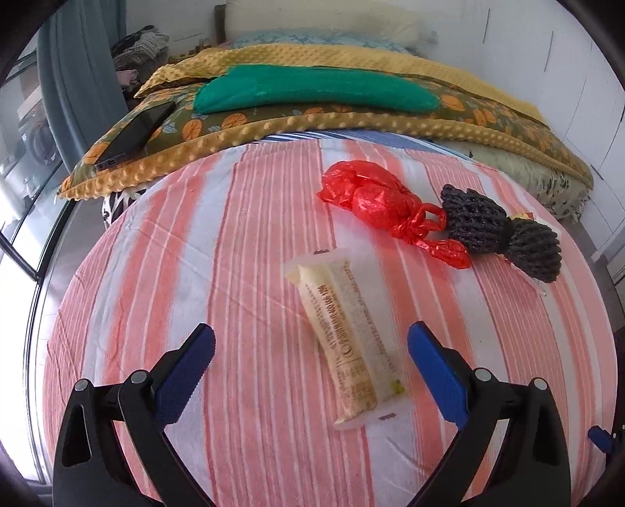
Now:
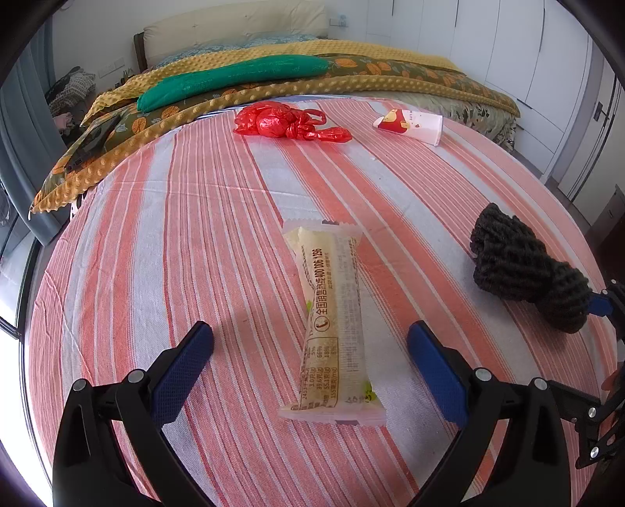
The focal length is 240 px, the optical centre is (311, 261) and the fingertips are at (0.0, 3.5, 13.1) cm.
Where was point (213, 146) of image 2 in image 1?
[285, 209]
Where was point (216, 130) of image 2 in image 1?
[291, 175]
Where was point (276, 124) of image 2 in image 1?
[382, 214]
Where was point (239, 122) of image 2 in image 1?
[328, 187]
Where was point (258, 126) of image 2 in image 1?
[355, 204]
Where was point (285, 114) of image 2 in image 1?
[397, 203]
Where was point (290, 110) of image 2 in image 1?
[403, 197]
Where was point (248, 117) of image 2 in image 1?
[342, 184]
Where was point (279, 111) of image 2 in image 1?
[390, 195]
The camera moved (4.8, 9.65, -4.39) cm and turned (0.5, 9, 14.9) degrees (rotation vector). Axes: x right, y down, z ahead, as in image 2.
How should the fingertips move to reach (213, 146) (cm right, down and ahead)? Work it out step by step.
In image 1: (285, 209)
Lens distortion: too large to triangulate
Depth by eye ≈ 22.1 cm
Right of the camera ≈ -10.5 cm
Down from the camera ≈ -12.3 cm
Offset = (right, down, depth) - fingertips = (-10.5, -12.3, 22.1) - (0.0, 3.5, 13.1) = (-10.5, -15.8, 9.0) cm
Would the fingertips close on that exact spot? no
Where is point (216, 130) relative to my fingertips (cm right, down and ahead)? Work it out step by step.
In image 1: (291, 175)
Lens distortion: too large to triangulate
Depth by eye ≈ 24.7 cm
Right of the camera ≈ -11.8 cm
Down from the camera ≈ -16.3 cm
Offset = (right, down, depth) - fingertips = (-11.8, -16.3, 24.7) - (0.0, 3.5, 13.1) = (-11.8, -19.8, 11.6) cm
Would the fingertips close on that exact spot? no
